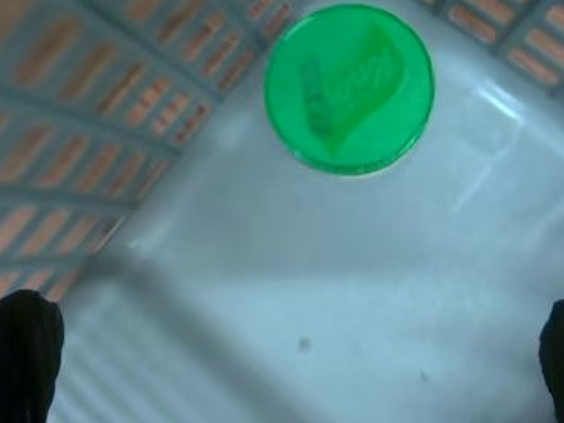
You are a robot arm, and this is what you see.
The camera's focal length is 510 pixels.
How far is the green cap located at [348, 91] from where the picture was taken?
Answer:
Around 196 millimeters
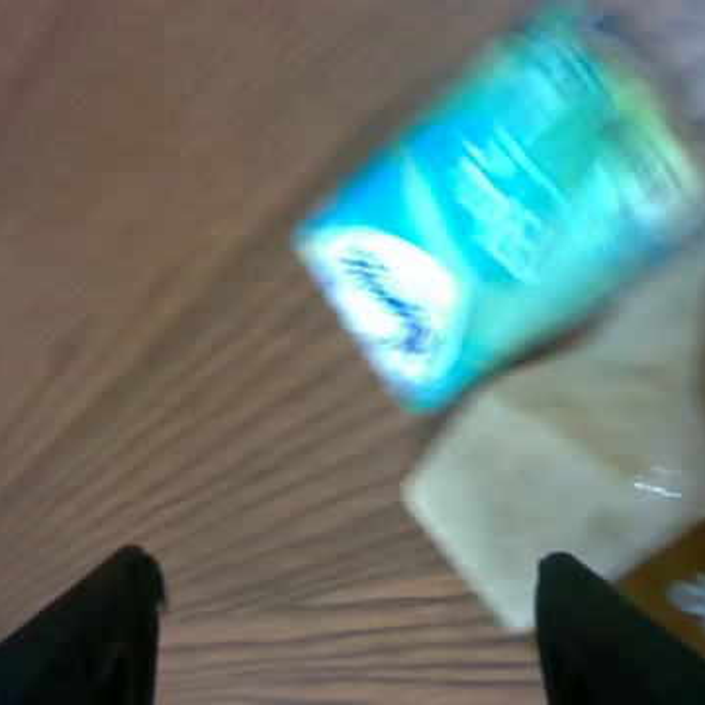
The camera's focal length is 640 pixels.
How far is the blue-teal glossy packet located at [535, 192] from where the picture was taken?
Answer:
Around 115 millimeters
